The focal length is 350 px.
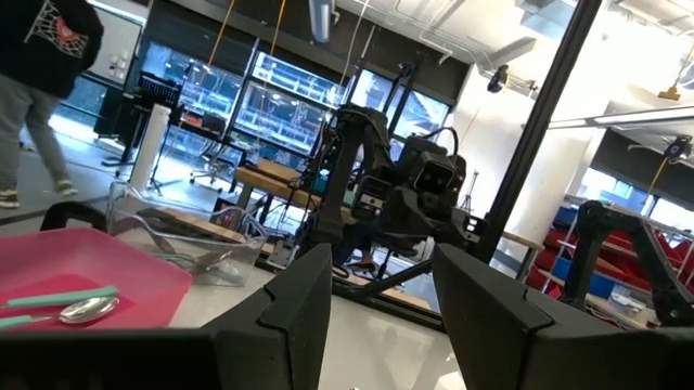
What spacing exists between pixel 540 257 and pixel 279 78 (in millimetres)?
3744

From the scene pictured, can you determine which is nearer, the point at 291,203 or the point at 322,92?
the point at 291,203

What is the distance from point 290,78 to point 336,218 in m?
4.03

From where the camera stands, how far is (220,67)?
420.2cm

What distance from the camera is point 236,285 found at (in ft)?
2.11

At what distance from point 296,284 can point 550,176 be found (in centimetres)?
456.5

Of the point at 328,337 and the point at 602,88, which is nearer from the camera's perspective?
the point at 328,337

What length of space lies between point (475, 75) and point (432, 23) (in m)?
0.93

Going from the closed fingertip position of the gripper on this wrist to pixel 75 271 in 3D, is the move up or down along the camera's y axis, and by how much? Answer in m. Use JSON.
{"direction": "down", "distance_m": 0.081}

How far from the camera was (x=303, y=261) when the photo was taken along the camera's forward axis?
91 mm

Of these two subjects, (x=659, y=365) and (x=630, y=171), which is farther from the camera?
(x=630, y=171)

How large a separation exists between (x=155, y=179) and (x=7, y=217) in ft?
4.98

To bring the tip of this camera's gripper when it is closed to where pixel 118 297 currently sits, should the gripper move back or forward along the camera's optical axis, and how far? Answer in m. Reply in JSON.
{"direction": "forward", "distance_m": 0.348}

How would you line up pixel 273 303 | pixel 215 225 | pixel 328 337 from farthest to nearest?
1. pixel 215 225
2. pixel 328 337
3. pixel 273 303

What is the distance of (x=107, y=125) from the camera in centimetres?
391.0

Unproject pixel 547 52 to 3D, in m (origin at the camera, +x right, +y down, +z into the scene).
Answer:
(2.110, -1.569, 3.739)

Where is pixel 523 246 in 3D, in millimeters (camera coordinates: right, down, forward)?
(1897, 528, 3846)

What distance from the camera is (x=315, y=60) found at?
4419 millimetres

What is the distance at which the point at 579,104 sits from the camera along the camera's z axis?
3658 mm

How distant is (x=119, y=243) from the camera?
487mm

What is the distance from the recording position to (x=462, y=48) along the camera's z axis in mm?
4310

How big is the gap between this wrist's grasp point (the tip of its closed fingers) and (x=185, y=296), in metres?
0.53

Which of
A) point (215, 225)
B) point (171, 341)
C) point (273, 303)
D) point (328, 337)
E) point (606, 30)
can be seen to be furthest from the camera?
point (606, 30)

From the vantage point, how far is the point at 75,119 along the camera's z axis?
12.797 feet

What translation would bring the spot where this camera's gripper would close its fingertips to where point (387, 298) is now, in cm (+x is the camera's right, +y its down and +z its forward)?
(7.8, 21.8, 72.3)

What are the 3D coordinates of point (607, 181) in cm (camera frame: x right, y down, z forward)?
(337.4, -22.4, 456.5)

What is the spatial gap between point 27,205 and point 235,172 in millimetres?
1482
